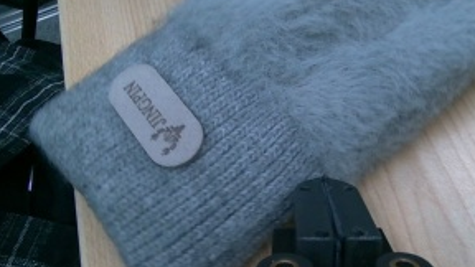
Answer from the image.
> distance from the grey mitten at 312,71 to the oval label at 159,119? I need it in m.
My estimate is 0.058 m.
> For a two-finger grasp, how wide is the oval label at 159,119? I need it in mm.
My estimate is 20 mm.
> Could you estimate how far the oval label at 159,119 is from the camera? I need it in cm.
The depth is 12.7 cm.
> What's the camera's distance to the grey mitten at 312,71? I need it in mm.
Around 131 mm.
